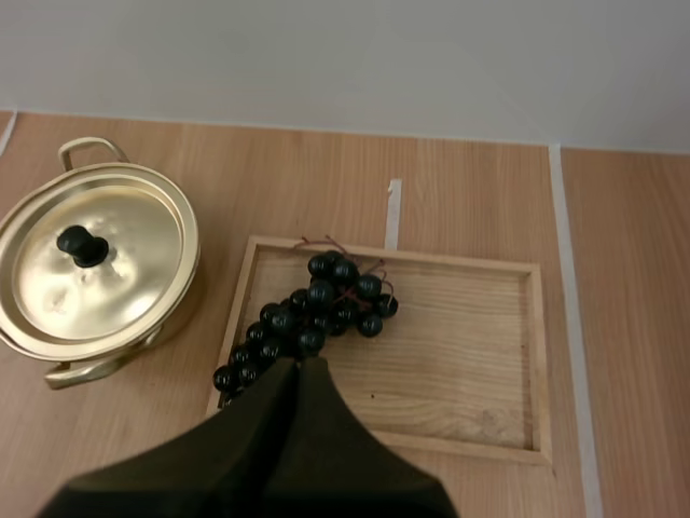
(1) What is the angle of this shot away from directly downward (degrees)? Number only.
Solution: 25
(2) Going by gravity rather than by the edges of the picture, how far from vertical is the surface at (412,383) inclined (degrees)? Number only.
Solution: 90
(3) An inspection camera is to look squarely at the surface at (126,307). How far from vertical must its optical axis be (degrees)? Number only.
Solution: 6
